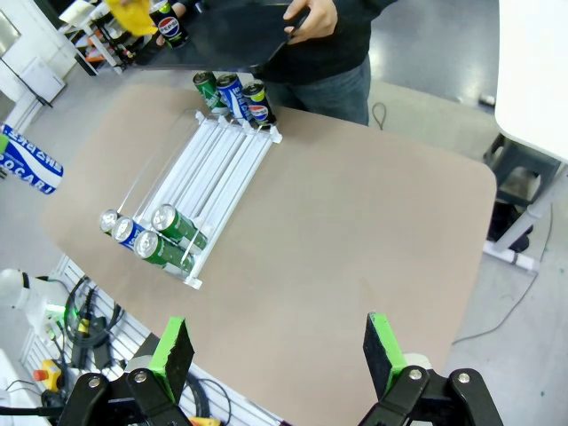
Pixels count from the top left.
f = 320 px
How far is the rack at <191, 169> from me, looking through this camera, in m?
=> Roughly 0.735 m.
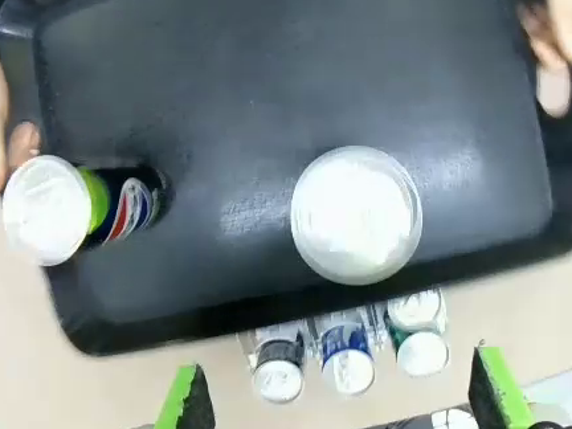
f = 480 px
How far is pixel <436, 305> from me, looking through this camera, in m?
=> Roughly 0.425 m.
